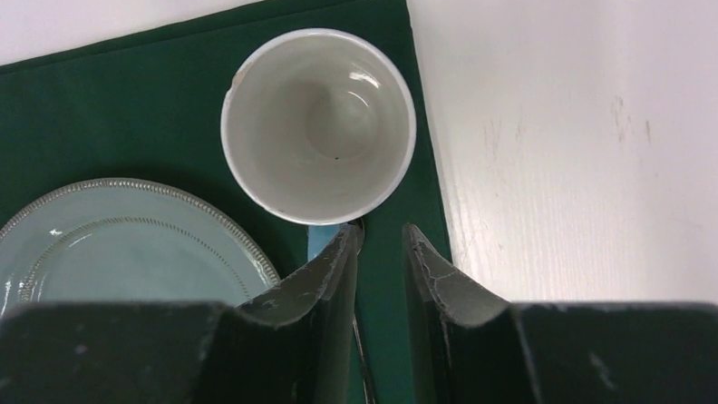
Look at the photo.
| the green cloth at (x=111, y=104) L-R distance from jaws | 18 centimeters to the left |
